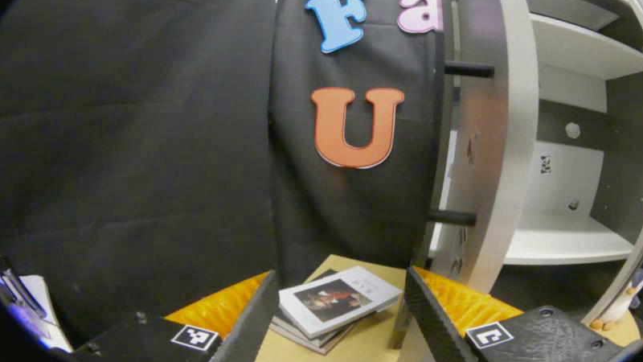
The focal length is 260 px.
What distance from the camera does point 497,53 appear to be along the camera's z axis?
0.094 meters

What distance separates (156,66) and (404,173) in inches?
31.86

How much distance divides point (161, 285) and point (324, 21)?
45.83 inches

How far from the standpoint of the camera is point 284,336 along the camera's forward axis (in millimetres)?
506

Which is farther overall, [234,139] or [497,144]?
[234,139]

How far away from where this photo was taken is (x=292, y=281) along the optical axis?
1.079 metres

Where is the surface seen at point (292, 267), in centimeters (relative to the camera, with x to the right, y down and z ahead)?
(-12.8, 42.3, 105.0)

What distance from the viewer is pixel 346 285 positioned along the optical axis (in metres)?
0.591

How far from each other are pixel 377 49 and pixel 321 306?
2.772 ft

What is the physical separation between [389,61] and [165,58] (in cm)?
67.2

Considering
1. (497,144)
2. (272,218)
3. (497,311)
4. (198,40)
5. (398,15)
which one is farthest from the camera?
(272,218)

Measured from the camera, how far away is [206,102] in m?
0.657

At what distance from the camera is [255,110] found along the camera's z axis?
2.588 ft

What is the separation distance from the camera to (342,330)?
51.0cm

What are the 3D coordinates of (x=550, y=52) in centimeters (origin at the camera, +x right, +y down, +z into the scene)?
(47.8, -29.9, 30.9)

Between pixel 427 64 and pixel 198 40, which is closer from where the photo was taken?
pixel 198 40

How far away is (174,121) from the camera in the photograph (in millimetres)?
601

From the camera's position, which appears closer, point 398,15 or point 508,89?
point 508,89

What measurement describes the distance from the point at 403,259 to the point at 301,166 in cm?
52.4

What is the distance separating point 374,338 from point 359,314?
0.297ft

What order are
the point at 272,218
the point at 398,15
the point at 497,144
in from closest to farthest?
the point at 497,144 → the point at 398,15 → the point at 272,218

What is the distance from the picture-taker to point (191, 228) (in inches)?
27.96

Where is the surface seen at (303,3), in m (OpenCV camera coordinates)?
(-0.091, -0.768, 0.768)
